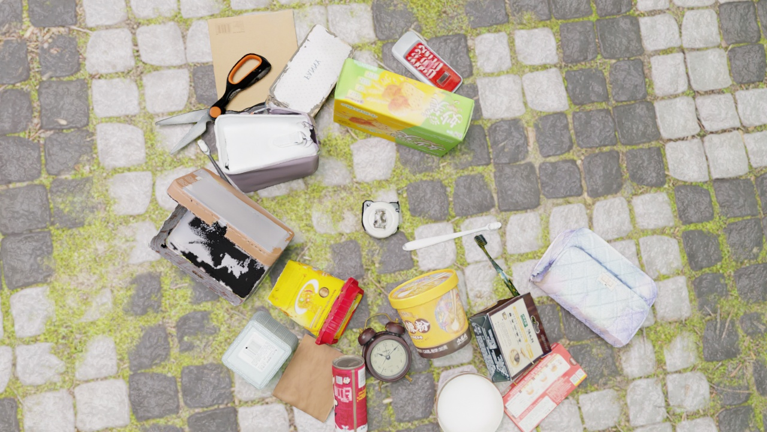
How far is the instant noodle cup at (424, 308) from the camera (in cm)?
90.3
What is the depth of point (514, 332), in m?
0.90
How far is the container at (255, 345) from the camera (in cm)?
86.6
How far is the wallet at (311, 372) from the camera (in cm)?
91.7
